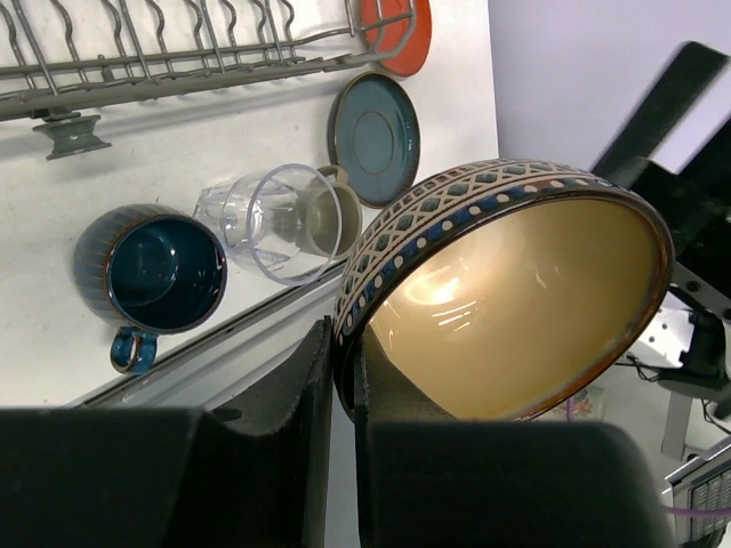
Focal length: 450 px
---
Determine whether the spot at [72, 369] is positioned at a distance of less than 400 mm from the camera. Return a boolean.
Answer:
true
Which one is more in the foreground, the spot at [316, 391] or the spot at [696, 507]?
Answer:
the spot at [316, 391]
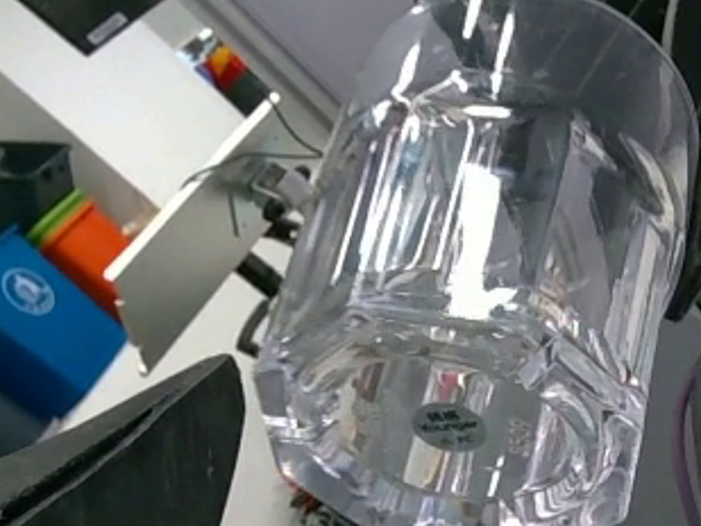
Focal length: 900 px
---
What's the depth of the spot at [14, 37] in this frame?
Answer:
about 3101 mm
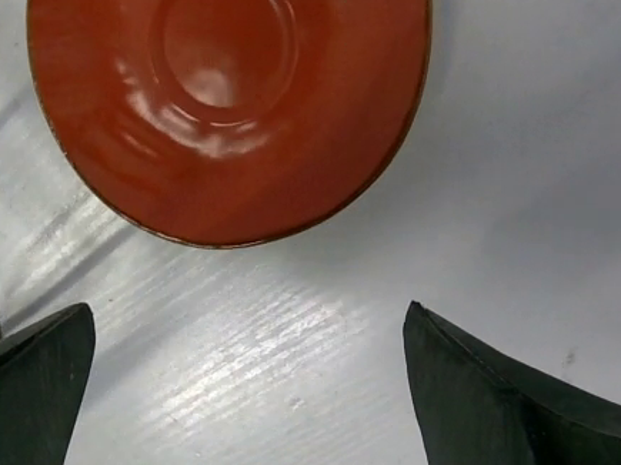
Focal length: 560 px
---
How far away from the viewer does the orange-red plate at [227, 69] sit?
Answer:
about 166 mm
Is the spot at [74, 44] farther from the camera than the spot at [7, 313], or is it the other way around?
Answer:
the spot at [7, 313]
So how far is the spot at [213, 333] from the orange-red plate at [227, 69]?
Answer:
about 91 mm
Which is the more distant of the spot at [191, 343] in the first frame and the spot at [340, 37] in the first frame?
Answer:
the spot at [340, 37] in the first frame
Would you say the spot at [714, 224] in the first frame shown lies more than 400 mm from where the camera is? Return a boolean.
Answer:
false
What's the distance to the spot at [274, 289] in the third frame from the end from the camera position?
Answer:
about 411 mm
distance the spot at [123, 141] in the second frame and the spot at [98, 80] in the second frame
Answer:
about 269 mm
